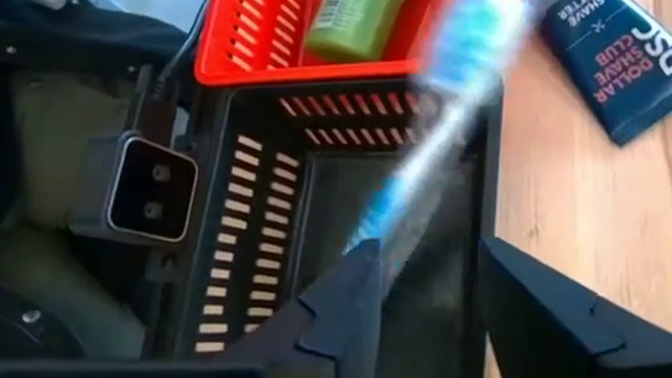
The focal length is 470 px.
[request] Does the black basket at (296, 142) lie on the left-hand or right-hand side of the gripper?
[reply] left
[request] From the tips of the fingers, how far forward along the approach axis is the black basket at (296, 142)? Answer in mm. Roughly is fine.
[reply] 113 millimetres
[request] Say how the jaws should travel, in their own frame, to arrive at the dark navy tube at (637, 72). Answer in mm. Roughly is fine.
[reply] right: 88 millimetres / up: 26 millimetres / forward: 95 millimetres
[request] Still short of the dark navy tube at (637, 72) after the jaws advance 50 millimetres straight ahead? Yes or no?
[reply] yes
